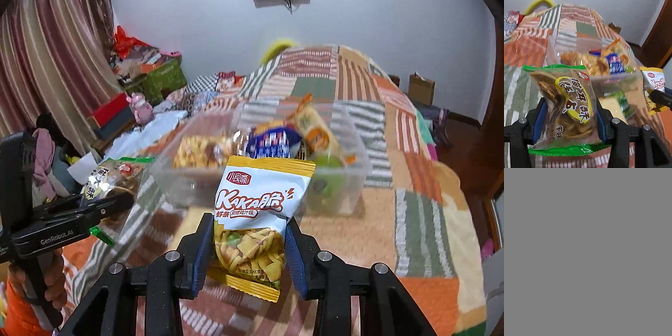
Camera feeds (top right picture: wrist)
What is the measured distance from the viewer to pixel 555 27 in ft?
1.346

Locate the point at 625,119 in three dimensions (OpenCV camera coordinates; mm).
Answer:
(73, 70, 195)

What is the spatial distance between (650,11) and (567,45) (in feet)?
7.369

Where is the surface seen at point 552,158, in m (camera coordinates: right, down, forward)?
(-0.052, 0.126, 0.143)

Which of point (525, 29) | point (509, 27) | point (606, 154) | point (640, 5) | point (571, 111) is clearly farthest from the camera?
point (640, 5)

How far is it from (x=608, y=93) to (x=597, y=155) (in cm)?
14.3

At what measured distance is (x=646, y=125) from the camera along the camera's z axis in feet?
0.247

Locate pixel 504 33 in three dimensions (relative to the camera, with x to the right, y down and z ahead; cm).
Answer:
(-64.5, -39.1, 58.7)

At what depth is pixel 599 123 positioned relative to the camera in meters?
0.085

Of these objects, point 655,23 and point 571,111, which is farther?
point 655,23

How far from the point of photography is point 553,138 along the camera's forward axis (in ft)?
0.255

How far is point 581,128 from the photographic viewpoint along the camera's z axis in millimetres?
80

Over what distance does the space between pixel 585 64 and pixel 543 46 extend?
217mm

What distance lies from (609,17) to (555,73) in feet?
6.120

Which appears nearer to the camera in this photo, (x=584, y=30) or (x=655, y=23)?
(x=584, y=30)

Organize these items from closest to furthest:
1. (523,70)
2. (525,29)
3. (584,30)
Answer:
1. (523,70)
2. (525,29)
3. (584,30)

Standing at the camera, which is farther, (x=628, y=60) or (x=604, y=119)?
(x=628, y=60)

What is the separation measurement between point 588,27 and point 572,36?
15.9 centimetres

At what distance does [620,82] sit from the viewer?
9.68 inches

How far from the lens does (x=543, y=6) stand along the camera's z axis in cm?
110.2

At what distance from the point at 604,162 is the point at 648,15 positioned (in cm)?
246.4

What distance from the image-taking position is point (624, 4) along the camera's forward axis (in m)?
1.382

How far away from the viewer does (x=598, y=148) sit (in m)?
0.085
